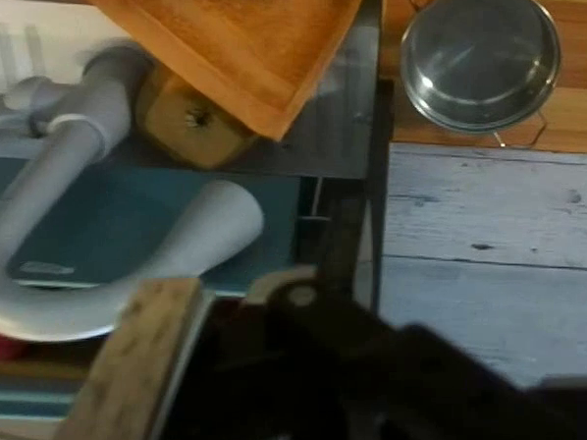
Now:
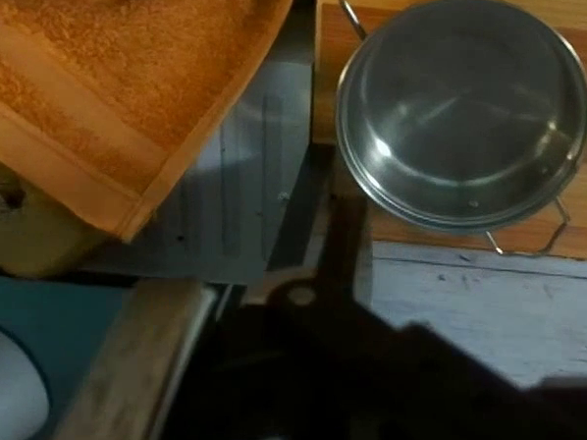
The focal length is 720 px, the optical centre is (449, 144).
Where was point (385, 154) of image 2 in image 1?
[428, 85]
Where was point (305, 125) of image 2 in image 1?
[374, 67]
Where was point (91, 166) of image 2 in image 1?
[253, 96]
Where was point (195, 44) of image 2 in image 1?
[306, 16]
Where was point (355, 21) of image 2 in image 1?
[412, 0]
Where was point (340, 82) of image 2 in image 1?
[402, 40]
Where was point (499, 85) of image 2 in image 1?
[503, 37]
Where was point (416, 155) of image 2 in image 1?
[448, 85]
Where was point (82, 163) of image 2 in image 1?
[249, 95]
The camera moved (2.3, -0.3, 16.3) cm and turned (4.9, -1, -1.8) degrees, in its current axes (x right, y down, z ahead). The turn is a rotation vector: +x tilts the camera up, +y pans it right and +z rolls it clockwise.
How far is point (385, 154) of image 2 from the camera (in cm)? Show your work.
Match in image 1: (428, 85)
Lens distortion: small
Corrected for the turn = (428, 85) rotated by (-4.9, 1, 1.8) degrees = (442, 146)
Parallax in x = 442 - 385 = 57 px
Pixels from centre = 442 - 449 = -7 px
Depth = (focal length * move right - pixels from centre * move ahead) / parallax = (720 * 2.3 - (-7) * 16.3) / 57 = (1656 - (-114.1)) / 57 = 1770.1 / 57 = 31.1 cm
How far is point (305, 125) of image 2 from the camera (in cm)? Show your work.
Match in image 1: (374, 67)
Lens distortion: small
Corrected for the turn = (374, 67) rotated by (-4.9, 1, 1.8) degrees = (389, 127)
Parallax in x = 389 - 305 = 84 px
Pixels from centre = 389 - 449 = -60 px
Depth = (focal length * move right - pixels from centre * move ahead) / parallax = (720 * 2.3 - (-60) * 16.3) / 84 = (1656 - (-978)) / 84 = 2634 / 84 = 31.4 cm
